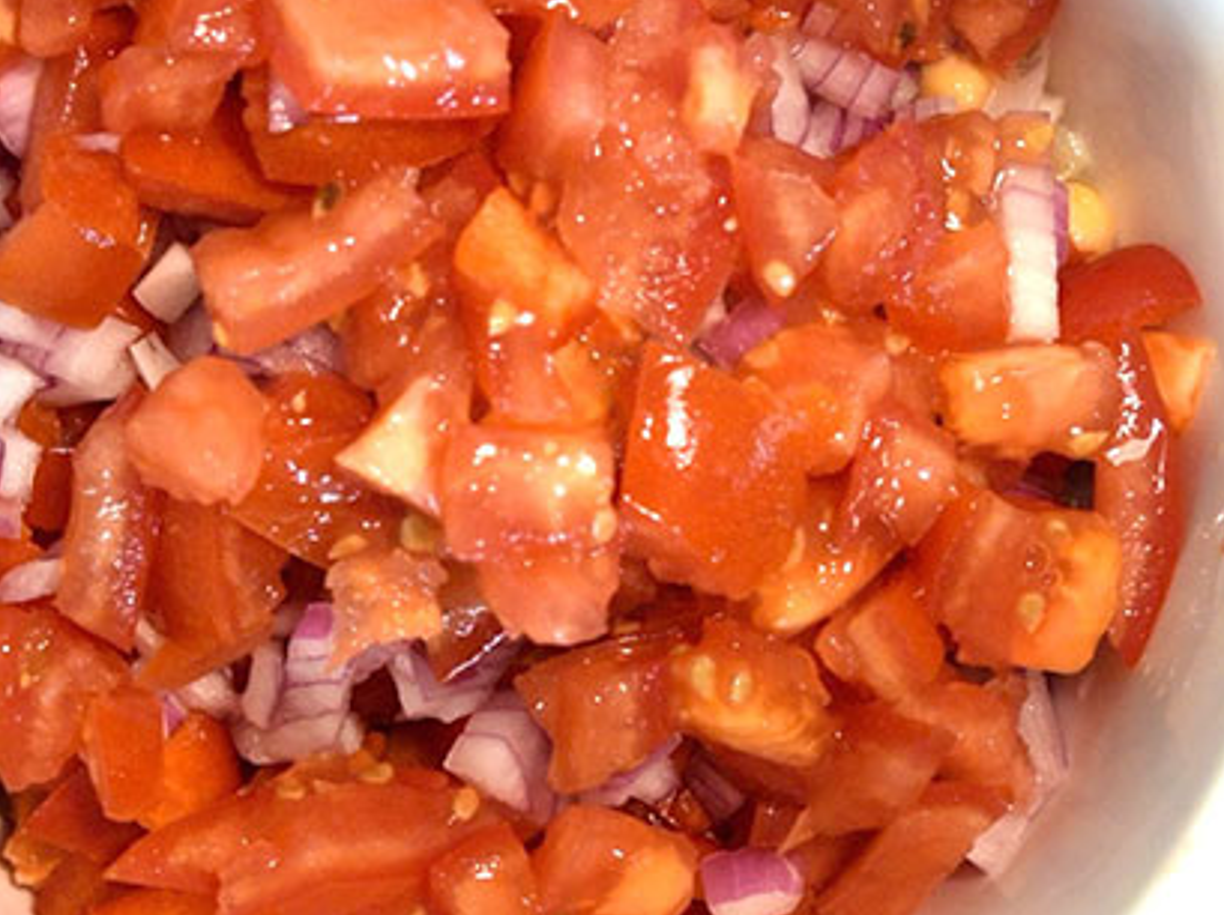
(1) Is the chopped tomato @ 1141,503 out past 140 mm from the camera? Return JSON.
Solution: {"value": true}
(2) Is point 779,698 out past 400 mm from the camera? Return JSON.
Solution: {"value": false}
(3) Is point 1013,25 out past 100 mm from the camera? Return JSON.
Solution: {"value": true}
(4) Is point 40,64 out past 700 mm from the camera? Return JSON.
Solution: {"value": false}
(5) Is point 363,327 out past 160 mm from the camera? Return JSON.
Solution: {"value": true}
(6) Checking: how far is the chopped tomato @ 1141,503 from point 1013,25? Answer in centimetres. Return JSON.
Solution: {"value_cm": 5}
